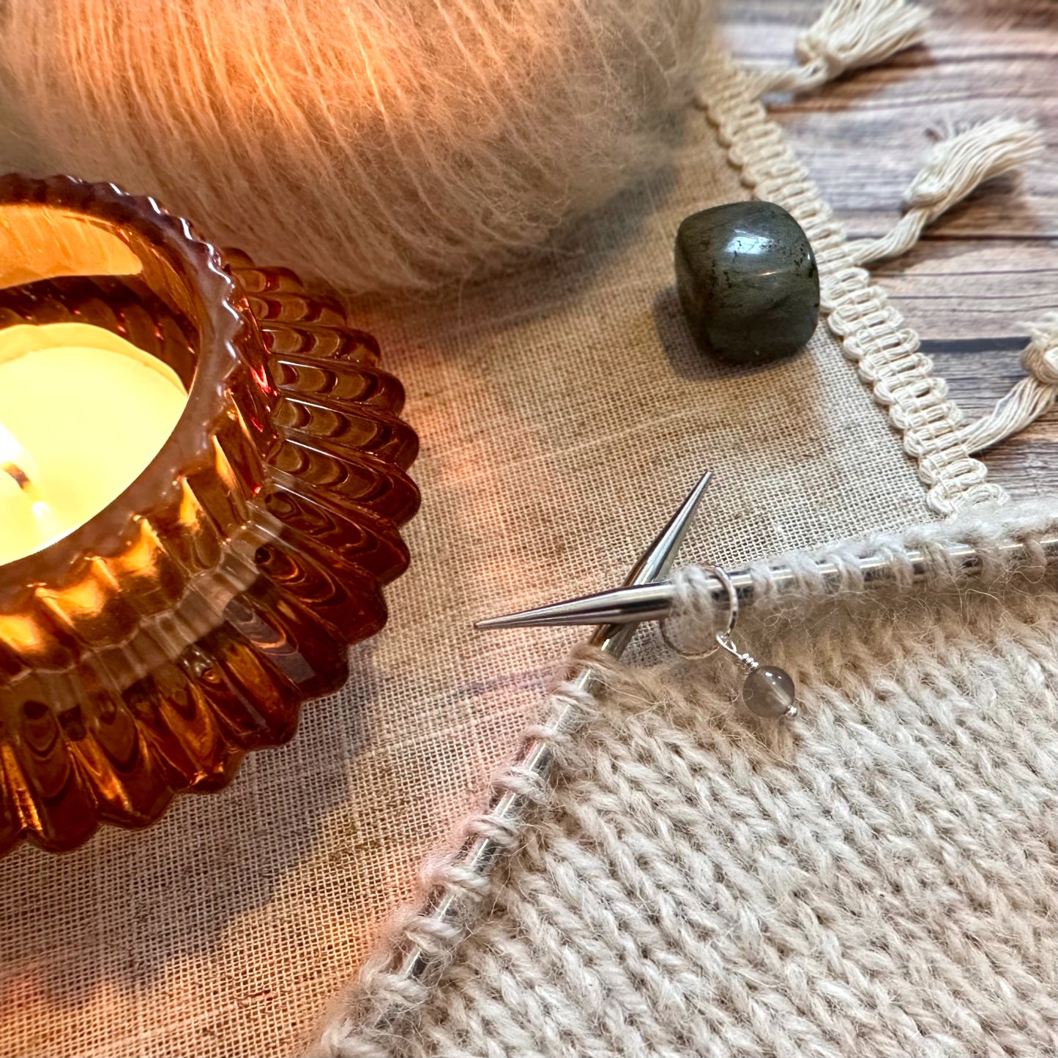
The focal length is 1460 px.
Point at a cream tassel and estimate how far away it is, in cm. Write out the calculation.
Location: (952, 179)
Endpoints: (855, 261), (1029, 121)
Apparent size = √((1029 − 855)² + (261 − 121)²) = 223 px
True size ≈ 3.4 cm
Distance = focal length × true size ÷ apparent size = 1460 × 3.4 ÷ 223 = 22.3 cm
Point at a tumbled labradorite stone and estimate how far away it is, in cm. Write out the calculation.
Location: (746, 280)
Endpoints: (720, 206), (774, 359)
Apparent size = √((774 − 720)² + (359 − 206)²) = 162 px
True size ≈ 2.2 cm
Distance = focal length × true size ÷ apparent size = 1460 × 2.2 ÷ 162 = 19.8 cm
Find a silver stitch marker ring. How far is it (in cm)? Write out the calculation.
Location: (760, 677)
Endpoints: (703, 567), (787, 716)
Apparent size = √((787 − 703)² + (716 − 567)²) = 171 px
True size ≈ 2.1 cm
Distance = focal length × true size ÷ apparent size = 1460 × 2.1 ÷ 171 = 17.9 cm
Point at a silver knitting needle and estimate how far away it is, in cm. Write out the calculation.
Location: (561, 725)
Endpoints: (404, 974), (709, 471)
Apparent size = √((709 − 404)² + (974 − 471)²) = 588 px
True size ≈ 7.2 cm
Distance = focal length × true size ÷ apparent size = 1460 × 7.2 ÷ 588 = 17.9 cm
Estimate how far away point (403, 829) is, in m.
0.181
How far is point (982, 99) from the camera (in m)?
0.233
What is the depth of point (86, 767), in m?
0.162
